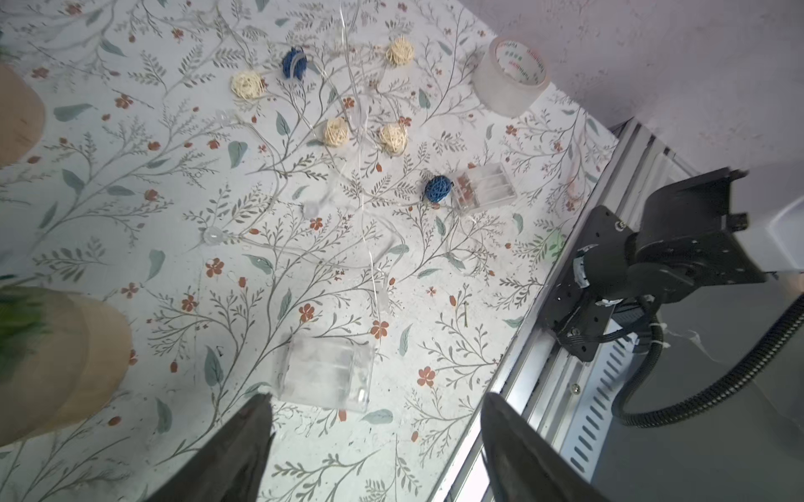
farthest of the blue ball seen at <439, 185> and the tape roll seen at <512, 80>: The tape roll
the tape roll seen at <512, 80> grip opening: 8.9 centimetres
